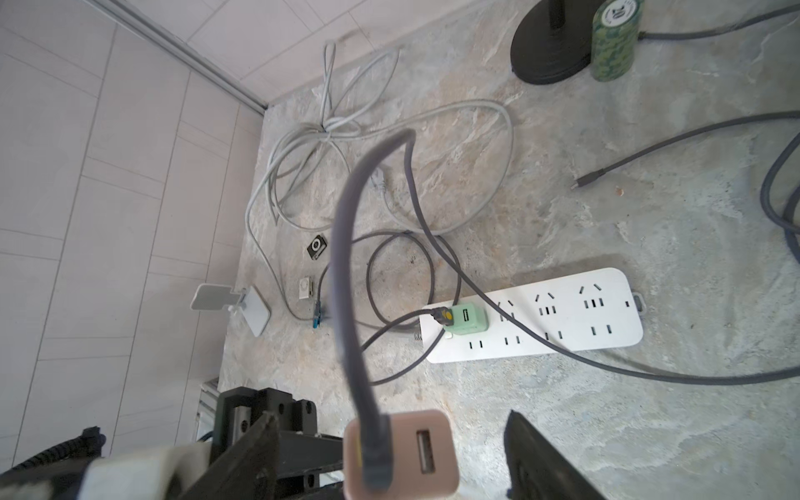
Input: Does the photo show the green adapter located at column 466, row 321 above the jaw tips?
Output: Yep.
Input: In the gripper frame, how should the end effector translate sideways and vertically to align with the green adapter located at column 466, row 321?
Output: 8.7 centimetres to the right, 10.7 centimetres down.
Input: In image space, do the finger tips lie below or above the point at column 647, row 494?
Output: Above.
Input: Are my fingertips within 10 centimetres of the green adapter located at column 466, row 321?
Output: Nope.
